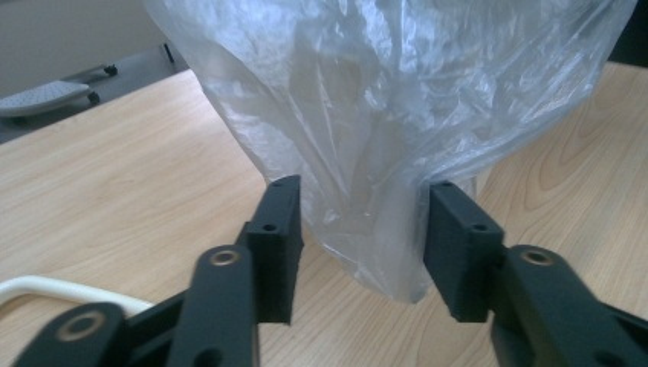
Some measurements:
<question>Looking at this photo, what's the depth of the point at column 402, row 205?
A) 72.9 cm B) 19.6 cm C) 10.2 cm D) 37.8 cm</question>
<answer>C</answer>
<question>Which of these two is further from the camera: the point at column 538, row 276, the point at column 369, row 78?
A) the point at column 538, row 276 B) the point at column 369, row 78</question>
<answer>B</answer>
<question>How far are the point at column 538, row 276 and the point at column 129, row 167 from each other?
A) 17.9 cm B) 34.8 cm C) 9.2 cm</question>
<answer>B</answer>
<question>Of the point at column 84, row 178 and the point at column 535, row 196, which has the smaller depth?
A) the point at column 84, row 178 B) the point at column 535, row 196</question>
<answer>B</answer>
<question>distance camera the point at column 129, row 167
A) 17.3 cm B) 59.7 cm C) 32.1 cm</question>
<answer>C</answer>
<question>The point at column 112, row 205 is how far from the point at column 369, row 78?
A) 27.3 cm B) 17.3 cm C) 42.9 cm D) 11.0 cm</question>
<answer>A</answer>
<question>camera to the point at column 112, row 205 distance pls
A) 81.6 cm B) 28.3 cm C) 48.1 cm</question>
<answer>B</answer>
